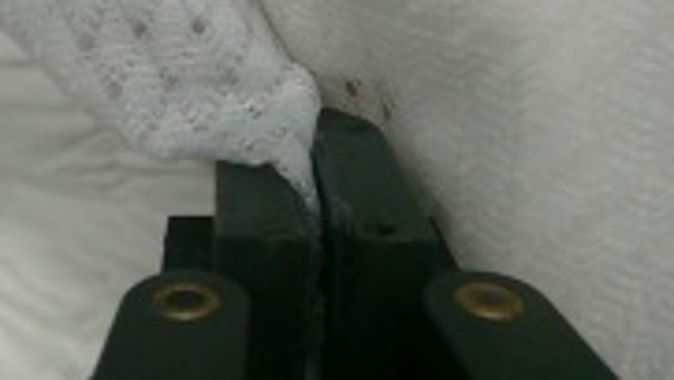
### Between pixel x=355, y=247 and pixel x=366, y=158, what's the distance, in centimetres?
1.8 centimetres

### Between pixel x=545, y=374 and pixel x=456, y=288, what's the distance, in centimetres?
1.3 centimetres

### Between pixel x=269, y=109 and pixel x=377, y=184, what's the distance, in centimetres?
1.7 centimetres

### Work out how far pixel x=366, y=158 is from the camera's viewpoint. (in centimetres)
9.7 centimetres

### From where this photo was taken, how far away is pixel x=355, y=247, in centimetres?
8.1 centimetres

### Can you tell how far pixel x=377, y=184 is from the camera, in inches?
3.6 inches

